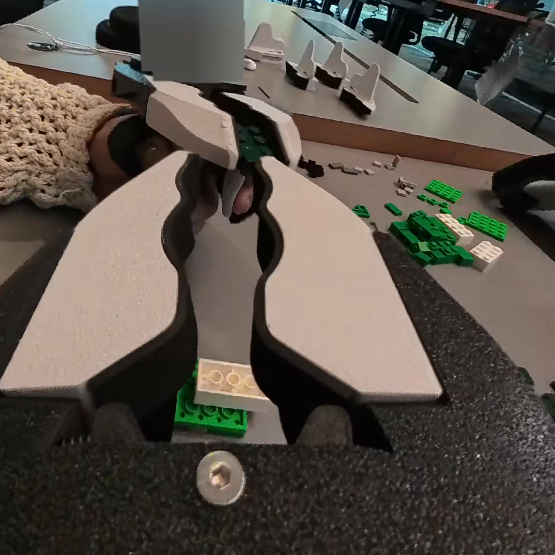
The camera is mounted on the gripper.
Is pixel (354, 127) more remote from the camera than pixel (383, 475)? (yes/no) Yes.
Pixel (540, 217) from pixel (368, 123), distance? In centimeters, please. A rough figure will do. Roughly 20 cm.
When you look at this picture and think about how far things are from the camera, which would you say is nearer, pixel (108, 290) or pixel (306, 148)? Pixel (108, 290).
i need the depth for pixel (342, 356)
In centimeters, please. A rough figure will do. Roughly 7 cm.
